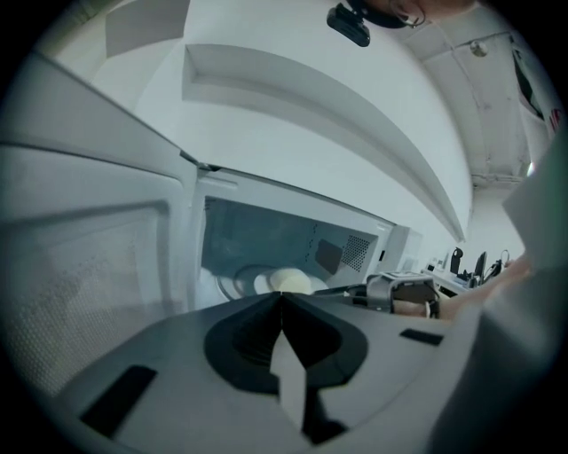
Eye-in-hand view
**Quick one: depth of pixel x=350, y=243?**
Somewhere near 0.284 m.

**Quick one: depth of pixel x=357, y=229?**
Somewhere near 0.197 m.

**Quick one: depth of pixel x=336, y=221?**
Somewhere near 0.182 m.

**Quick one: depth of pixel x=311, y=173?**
Somewhere near 0.506 m.

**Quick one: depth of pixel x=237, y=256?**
Somewhere near 0.380 m.

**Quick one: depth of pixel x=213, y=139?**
Somewhere near 0.387 m.

